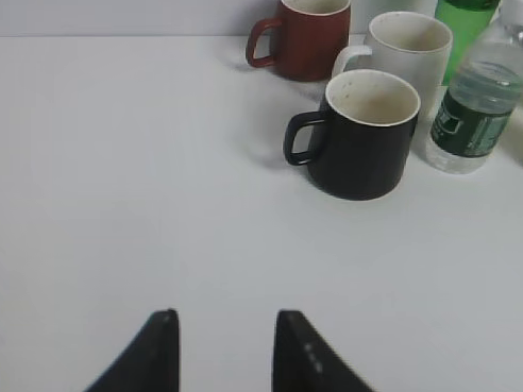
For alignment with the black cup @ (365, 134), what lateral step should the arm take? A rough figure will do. right 12 centimetres
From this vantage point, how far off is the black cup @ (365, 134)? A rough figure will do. 43 centimetres
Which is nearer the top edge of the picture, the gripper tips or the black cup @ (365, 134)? the black cup @ (365, 134)
